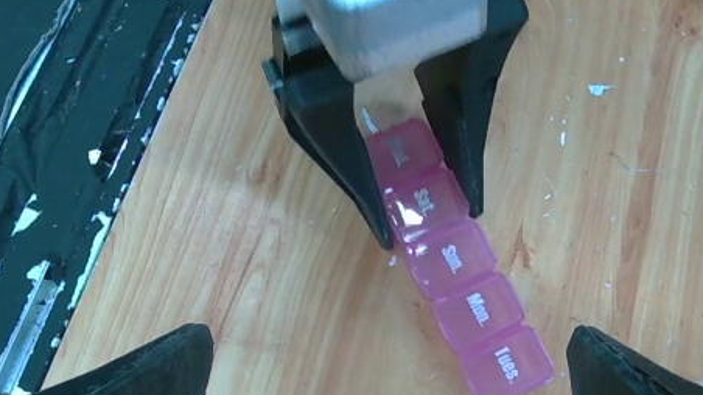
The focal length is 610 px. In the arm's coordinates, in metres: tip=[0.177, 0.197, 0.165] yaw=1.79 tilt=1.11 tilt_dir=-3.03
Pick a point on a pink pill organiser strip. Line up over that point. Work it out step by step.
Pink pill organiser strip: at (451, 260)
Where the gripper would land: (336, 376)
Error right in the image ≈ 0.050 m
Error up in the image ≈ 0.052 m
Image right, in the arm's axes = (cos(yaw), sin(yaw)) = (cos(1.79), sin(1.79)) = (-0.217, 0.976)
Image up, in the arm's axes = (-sin(yaw), cos(yaw)) = (-0.976, -0.217)
Move = error right × image right + error up × image up = 0.050 × (-0.217, 0.976) + 0.052 × (-0.976, -0.217) = (-0.062, 0.038) m
Goal = tip + move = (0.177, 0.197) + (-0.062, 0.038) = (0.115, 0.235) m
Length of the move = √((-0.062)² + 0.038²) = 0.073 m
Lined up to begin with (within 0.02 m)? 0.073 ≥ 0.02, so no
